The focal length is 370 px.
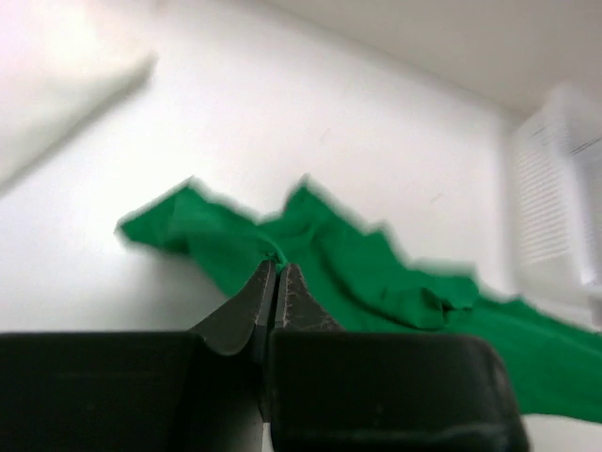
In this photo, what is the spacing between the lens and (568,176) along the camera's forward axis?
587mm

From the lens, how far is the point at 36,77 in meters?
0.343

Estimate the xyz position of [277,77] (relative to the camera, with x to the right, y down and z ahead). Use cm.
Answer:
(-2.2, -20.1, 48.7)

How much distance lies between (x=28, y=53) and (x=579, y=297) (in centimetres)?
80.0

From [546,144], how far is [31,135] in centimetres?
73.3

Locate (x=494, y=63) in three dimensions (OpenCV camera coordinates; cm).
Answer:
(32.7, -27.0, 59.5)

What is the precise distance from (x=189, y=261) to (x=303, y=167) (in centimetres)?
18.6

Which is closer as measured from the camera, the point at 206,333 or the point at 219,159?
the point at 206,333

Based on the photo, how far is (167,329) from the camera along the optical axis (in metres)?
0.369

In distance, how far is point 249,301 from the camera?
9.9 cm

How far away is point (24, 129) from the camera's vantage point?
1.143 feet

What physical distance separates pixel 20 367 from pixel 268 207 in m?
0.412

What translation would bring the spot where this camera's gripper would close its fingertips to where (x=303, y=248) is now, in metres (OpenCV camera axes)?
(0.016, 0.005, 0.285)

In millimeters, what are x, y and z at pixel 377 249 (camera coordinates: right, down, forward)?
(108, 25, 477)

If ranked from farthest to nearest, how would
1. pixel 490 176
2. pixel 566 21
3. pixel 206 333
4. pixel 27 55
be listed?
1. pixel 490 176
2. pixel 566 21
3. pixel 27 55
4. pixel 206 333

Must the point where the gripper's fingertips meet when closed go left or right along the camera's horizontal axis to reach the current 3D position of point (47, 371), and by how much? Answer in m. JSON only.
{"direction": "left", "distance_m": 0.016}

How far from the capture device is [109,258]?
36.1 centimetres

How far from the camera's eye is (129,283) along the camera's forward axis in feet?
1.191

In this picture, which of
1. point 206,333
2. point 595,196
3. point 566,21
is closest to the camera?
point 206,333

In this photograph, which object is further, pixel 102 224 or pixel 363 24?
pixel 363 24

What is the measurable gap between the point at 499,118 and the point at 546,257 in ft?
0.872

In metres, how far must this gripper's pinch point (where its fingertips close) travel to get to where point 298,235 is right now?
0.289

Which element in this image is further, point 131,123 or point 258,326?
point 131,123

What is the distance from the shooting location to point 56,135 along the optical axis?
365 mm

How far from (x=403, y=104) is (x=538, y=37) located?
21.5cm

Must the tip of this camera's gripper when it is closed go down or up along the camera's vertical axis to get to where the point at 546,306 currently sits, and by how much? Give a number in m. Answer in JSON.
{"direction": "down", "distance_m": 0.111}

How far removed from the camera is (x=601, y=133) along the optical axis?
2.269ft
